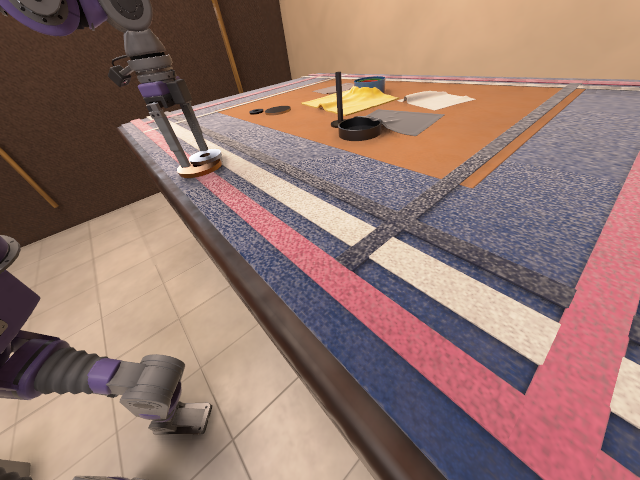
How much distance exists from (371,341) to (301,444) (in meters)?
0.752

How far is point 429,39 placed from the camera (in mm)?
1418

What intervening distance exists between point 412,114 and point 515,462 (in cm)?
75.3

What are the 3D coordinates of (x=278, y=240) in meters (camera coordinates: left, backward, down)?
(0.058, -0.330, 0.001)

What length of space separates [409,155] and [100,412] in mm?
1330

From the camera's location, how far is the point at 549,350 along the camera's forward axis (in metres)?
0.190

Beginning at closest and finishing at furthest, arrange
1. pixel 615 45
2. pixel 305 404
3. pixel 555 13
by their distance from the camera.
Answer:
pixel 305 404
pixel 615 45
pixel 555 13

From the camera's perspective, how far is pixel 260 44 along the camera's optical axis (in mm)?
2165

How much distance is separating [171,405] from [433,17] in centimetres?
213.2

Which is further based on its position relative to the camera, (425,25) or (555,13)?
(425,25)

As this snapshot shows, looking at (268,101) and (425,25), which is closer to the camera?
(268,101)

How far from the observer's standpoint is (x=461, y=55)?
134.3 centimetres

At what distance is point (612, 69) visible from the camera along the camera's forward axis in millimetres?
993

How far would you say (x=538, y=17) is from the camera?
1070 mm

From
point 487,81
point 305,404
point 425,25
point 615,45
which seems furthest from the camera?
point 425,25

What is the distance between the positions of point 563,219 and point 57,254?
8.236 ft

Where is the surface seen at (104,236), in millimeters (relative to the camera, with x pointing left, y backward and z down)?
(1583, -1724, -26)

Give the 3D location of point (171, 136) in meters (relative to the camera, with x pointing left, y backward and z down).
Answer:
(0.286, -0.452, -0.200)

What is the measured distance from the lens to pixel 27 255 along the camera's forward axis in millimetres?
1656

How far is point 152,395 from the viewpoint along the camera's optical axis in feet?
1.640

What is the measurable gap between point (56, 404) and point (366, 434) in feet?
4.452

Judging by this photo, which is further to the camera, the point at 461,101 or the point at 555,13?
the point at 555,13

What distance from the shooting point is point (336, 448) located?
0.712 metres
